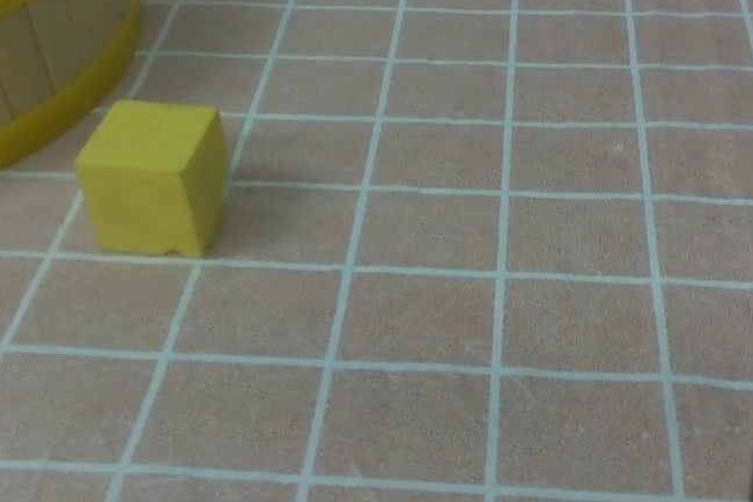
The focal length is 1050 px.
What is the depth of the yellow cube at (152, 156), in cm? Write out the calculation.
Physical size ≈ 4.8 cm
Endpoints: (145, 253), (157, 103)
Size in pixels = √((157 - 145)² + (253 - 103)²) = 150 px
Depth = focal length · physical size / size in pixels = 1050 · 4.8 / 150 = 33.6 cm
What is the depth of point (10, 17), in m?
0.353
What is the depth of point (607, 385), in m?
0.290
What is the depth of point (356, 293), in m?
0.323
